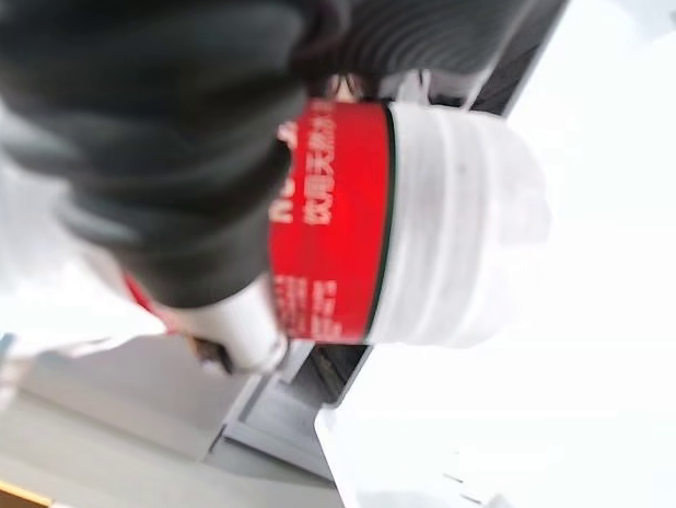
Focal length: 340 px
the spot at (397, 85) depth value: 8.6 centimeters
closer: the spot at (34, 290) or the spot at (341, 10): the spot at (341, 10)
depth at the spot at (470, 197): 7.9 centimeters
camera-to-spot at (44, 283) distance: 8.3 centimeters
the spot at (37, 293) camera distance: 8.4 centimeters
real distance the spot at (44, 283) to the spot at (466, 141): 10.9 centimeters
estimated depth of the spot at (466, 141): 8.4 centimeters
